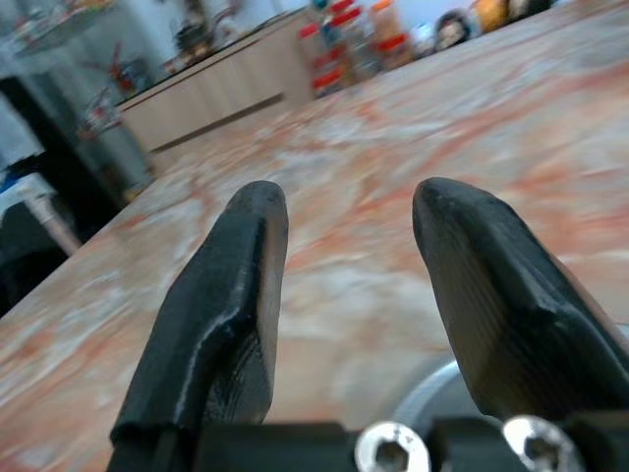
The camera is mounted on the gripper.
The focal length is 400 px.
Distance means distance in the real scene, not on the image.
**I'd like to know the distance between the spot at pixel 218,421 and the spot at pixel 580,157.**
12.7 in

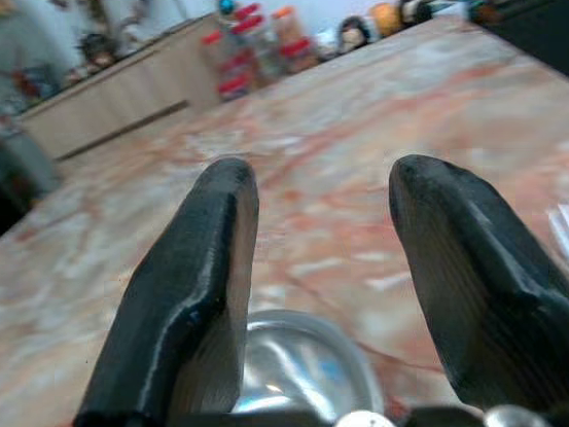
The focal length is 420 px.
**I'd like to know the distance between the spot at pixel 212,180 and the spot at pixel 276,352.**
5.4 in

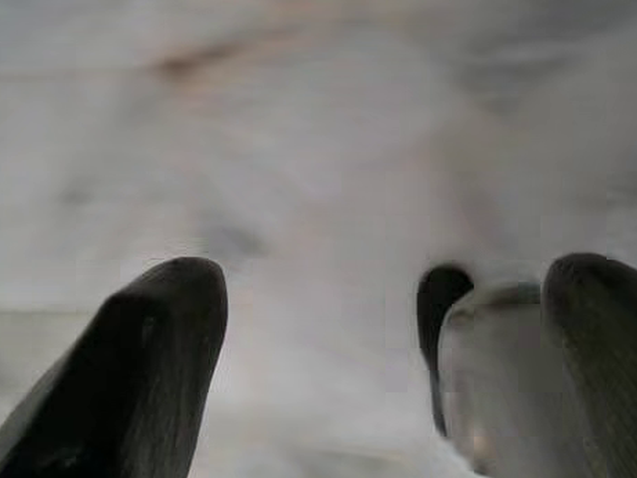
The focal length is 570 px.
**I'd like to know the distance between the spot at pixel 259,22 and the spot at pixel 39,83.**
12.7 in

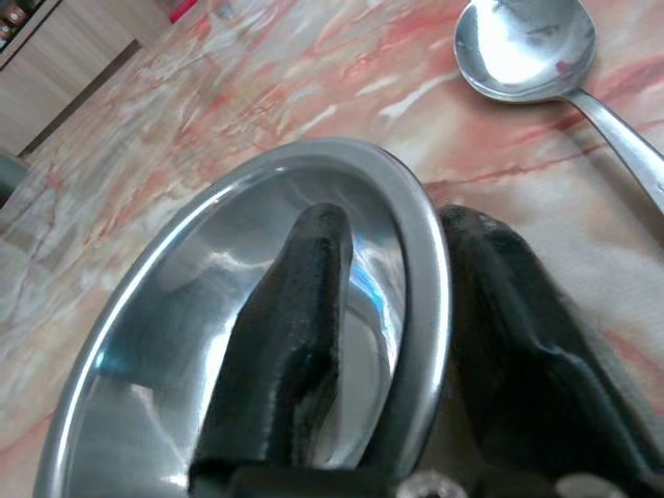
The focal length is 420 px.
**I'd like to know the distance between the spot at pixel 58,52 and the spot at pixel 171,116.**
33.8 in

